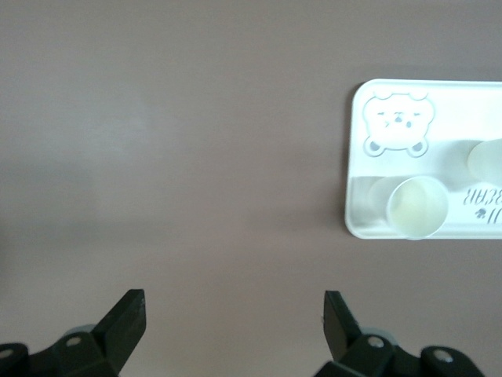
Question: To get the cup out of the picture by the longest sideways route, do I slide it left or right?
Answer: left

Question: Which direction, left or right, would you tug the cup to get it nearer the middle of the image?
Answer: left

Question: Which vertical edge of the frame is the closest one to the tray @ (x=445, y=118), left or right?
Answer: right

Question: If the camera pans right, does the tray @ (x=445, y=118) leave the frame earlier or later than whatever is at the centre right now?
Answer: later

